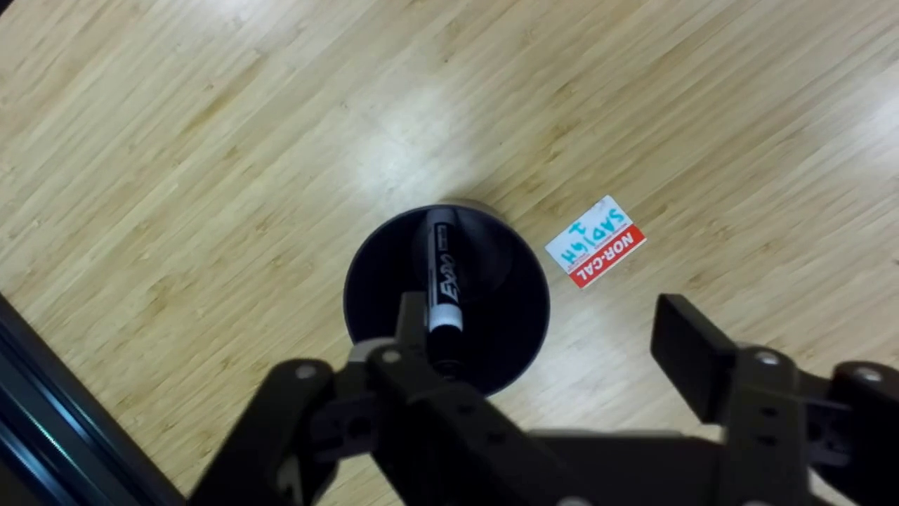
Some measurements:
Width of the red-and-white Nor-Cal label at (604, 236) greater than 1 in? yes
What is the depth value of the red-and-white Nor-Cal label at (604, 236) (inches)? 12.7
